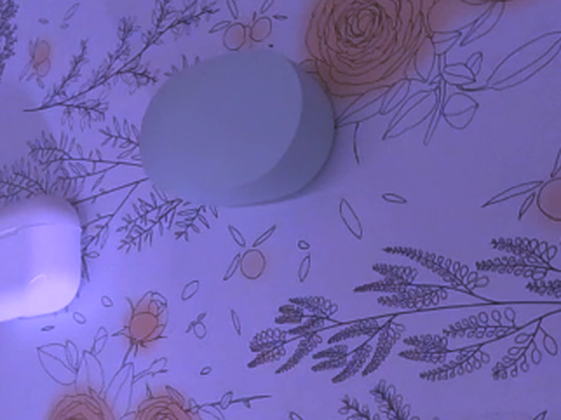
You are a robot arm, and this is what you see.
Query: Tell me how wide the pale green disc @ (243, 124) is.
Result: approximately 6.1 cm
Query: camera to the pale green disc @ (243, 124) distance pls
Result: approximately 18.9 cm
